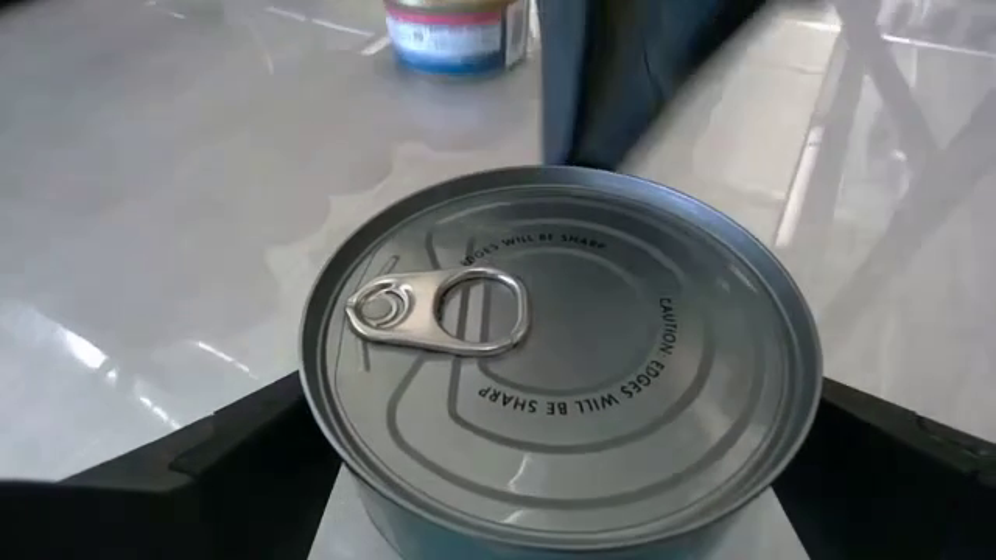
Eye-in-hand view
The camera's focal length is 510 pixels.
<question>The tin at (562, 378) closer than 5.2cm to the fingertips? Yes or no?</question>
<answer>Yes</answer>
